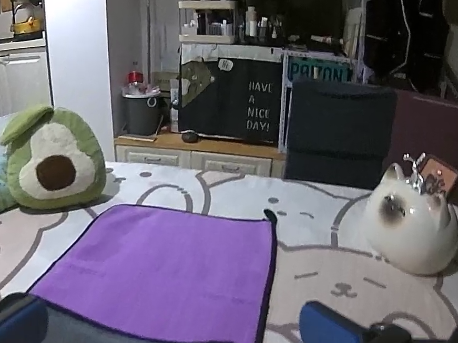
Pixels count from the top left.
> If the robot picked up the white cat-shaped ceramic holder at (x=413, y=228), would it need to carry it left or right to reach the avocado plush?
left
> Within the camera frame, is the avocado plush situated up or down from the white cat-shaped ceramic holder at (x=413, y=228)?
up
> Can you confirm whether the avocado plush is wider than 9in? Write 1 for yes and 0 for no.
0
